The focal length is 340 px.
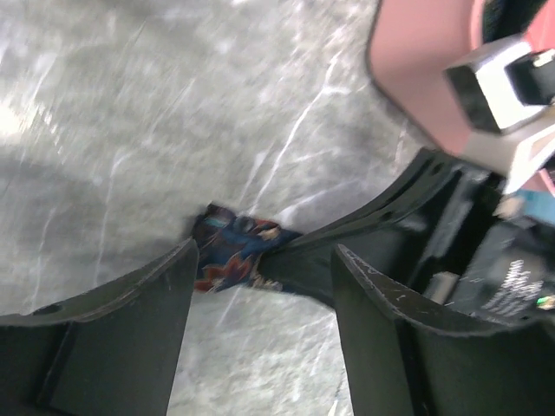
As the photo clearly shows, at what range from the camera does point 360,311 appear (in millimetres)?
99

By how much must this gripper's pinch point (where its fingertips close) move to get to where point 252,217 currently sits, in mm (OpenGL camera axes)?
(-8, 13, -46)

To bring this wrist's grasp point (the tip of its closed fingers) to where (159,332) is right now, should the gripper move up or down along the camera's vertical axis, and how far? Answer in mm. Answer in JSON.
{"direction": "down", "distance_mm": 20}

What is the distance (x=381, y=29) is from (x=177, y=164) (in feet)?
0.629

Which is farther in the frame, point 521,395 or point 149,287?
point 149,287

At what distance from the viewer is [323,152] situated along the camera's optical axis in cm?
24.8

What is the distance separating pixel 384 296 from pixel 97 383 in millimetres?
69

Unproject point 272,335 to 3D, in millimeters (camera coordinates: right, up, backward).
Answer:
(-2, -87, -234)

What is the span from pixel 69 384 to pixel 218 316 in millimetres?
145

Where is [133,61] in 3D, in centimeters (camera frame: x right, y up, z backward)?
(-6.7, 7.0, -15.8)

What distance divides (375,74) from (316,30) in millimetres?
64

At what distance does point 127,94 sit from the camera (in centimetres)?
15.8

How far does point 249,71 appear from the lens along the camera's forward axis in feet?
0.654

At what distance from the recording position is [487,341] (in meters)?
0.043

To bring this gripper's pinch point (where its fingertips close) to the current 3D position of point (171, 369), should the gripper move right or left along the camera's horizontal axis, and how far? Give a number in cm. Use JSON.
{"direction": "left", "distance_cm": 3.0}

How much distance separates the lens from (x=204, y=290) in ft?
0.568

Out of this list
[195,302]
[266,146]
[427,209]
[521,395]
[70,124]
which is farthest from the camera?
[266,146]

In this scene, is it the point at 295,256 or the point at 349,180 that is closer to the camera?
the point at 295,256

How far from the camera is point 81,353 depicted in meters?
0.062

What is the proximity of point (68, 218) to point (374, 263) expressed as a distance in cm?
15.2

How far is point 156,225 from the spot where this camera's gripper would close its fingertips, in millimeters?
61

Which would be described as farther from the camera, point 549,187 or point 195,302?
point 549,187

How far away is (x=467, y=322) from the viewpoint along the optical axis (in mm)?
67

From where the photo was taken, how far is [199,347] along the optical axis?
197 millimetres

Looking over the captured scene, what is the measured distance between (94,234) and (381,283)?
0.128m

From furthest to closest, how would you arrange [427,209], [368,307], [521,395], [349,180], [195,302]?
[349,180]
[195,302]
[427,209]
[368,307]
[521,395]

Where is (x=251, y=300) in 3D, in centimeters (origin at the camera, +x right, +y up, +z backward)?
(-1.6, -5.8, -21.8)
